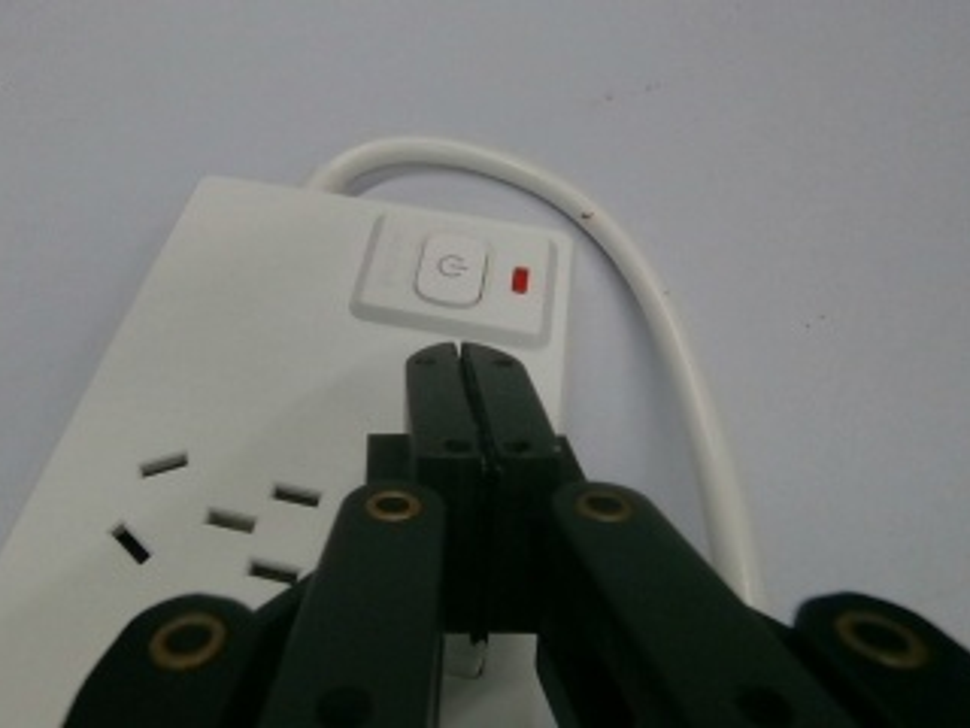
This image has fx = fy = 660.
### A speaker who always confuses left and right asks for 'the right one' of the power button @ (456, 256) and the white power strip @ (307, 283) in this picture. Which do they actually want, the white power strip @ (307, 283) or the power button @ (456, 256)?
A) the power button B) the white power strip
B) the white power strip

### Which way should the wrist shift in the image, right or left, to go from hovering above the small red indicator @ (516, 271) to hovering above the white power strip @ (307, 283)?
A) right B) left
B) left

